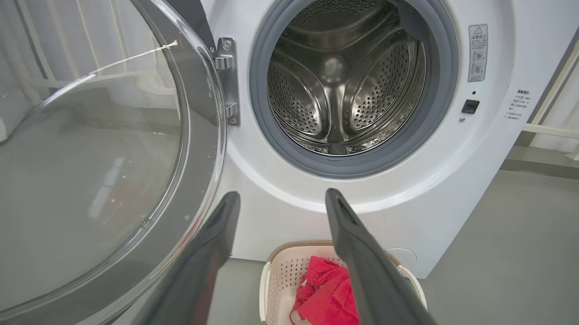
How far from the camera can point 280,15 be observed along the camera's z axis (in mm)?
280

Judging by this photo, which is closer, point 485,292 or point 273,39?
point 273,39

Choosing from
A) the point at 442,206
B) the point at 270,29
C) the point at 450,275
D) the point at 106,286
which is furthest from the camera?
the point at 450,275

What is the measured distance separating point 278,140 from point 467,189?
345 millimetres

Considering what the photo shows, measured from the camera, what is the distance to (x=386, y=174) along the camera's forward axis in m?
0.40

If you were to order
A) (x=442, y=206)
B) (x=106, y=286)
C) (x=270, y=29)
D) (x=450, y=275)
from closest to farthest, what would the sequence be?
(x=106, y=286) < (x=270, y=29) < (x=442, y=206) < (x=450, y=275)

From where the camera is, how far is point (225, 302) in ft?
1.52

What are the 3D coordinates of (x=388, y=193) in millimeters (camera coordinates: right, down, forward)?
(190, 68, 419)

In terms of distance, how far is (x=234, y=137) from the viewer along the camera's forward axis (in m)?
0.38

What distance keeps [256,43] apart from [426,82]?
0.871 ft

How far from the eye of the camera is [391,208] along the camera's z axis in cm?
41.9

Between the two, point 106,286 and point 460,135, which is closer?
point 106,286

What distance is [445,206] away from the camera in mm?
407

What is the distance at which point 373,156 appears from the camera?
39.9 centimetres

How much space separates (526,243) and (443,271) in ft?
1.14

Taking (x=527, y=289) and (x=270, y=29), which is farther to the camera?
(x=527, y=289)

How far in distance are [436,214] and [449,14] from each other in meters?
0.34

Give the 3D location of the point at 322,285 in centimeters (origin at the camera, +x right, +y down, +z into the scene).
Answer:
(6.1, 23.8, 40.6)

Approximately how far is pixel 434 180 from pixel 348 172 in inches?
5.88

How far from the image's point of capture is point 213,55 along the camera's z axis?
28.3 cm

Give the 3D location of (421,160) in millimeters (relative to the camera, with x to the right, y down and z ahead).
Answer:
(230, 5, 380)

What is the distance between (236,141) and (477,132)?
1.284 ft

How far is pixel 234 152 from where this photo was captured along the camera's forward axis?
0.39 metres
